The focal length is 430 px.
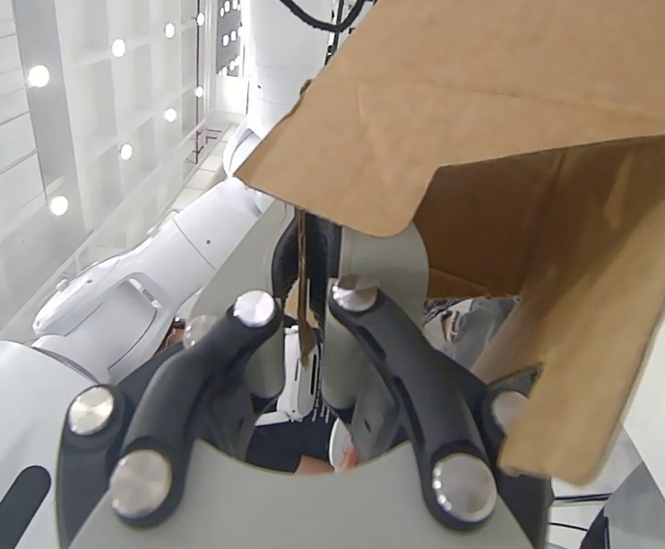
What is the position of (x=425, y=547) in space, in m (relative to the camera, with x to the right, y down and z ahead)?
(0.012, 0.034, 0.060)

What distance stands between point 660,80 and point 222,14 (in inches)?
264.28

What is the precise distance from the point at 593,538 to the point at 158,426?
0.938 meters

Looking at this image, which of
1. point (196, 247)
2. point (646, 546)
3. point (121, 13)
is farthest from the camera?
point (121, 13)

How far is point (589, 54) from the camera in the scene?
7.6 centimetres

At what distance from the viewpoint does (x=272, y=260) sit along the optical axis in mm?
99

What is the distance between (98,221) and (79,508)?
5.865 m

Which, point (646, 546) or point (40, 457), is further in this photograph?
point (646, 546)

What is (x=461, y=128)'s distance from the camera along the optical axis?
7.5 centimetres

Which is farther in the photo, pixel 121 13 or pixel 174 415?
pixel 121 13

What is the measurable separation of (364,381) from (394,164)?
4.4 cm

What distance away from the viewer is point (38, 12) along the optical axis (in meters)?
3.561

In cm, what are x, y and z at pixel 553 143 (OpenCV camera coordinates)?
(3.8, -2.3, 7.1)

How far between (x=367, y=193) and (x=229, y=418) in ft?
0.156

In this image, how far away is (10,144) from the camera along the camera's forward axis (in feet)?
12.426

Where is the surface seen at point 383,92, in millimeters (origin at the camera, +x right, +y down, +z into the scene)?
(10, -37, 82)

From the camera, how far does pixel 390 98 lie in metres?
0.081

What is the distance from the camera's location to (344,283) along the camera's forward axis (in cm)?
8.9

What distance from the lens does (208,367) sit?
0.077m

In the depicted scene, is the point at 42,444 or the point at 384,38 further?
the point at 42,444

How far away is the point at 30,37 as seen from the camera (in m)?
3.681

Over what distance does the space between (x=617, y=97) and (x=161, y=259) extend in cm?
51.3

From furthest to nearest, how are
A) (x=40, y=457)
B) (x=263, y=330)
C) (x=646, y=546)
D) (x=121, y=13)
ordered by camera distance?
(x=121, y=13)
(x=646, y=546)
(x=40, y=457)
(x=263, y=330)
